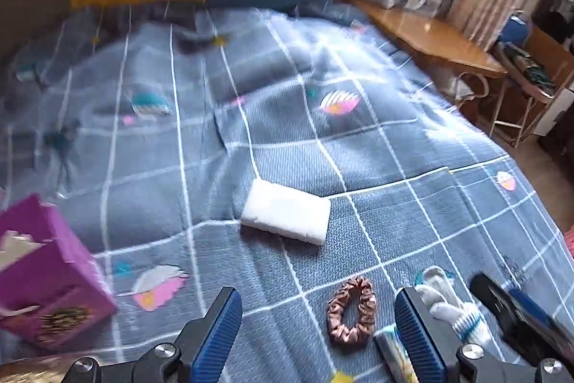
Operator: Estimate depth: the white rectangular sponge block @ (286, 218). Answer in cm. A rough figure will do. Just the number.
Robot: 33
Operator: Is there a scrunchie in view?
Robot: Yes, there is.
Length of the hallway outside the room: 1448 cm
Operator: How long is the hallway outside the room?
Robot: 1448 cm
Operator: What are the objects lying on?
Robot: They are lying on a blue-grey sheet with white grid lines and colourful printed shapes, which looks like a bed cover.
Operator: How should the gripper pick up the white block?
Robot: Gently, gripping its two opposite long sides.
